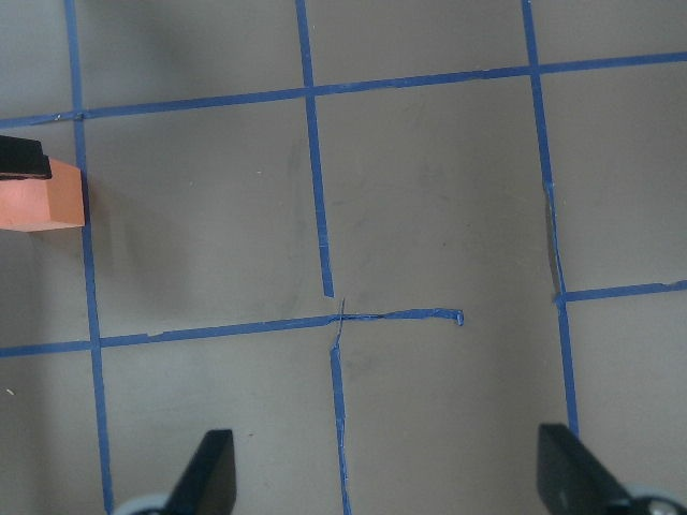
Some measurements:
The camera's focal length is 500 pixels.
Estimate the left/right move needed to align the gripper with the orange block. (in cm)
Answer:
29.9 cm to the left
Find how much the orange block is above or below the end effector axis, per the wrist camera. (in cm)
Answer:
7.7 cm up
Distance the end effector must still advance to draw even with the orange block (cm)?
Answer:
Approx. 30.0 cm
